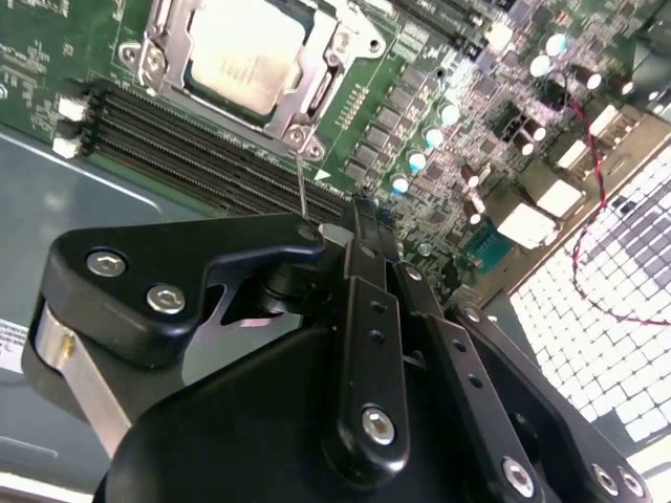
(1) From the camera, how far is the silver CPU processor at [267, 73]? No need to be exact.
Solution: around 7 inches
